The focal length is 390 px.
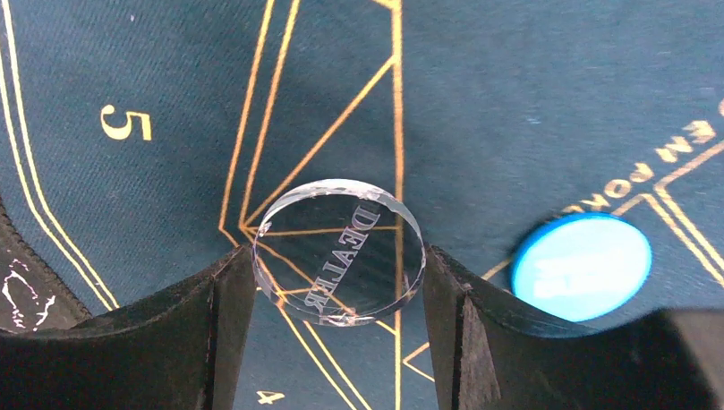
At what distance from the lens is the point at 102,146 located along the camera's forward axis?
13.4 cm

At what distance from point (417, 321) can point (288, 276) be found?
6.2 centimetres

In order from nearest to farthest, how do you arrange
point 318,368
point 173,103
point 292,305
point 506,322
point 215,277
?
point 506,322 < point 215,277 < point 173,103 < point 292,305 < point 318,368

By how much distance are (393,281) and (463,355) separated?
2.38 inches

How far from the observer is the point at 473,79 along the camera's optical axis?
122mm

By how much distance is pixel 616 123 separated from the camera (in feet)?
0.416

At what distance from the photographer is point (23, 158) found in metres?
0.136

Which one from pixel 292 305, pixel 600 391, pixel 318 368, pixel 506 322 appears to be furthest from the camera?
pixel 318 368

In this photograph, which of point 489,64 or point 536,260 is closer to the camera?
point 489,64

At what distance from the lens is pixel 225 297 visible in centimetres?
10.8

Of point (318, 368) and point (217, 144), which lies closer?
point (217, 144)

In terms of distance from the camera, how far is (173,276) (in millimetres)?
163

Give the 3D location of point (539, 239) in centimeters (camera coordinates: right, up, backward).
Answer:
(6.5, -1.3, -14.3)

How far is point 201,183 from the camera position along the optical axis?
140 mm

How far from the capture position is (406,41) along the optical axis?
11.7 centimetres

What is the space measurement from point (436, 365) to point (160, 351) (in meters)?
0.083

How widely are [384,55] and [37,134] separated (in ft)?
0.399

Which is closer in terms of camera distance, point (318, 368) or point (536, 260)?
point (536, 260)

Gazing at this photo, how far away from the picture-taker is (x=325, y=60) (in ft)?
0.395

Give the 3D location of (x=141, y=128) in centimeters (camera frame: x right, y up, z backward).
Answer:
(-7.5, 2.6, -13.1)

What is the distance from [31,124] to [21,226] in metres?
0.044

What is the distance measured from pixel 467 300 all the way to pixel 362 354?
0.348ft

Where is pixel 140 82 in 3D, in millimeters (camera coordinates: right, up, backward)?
(-72, 39, -124)
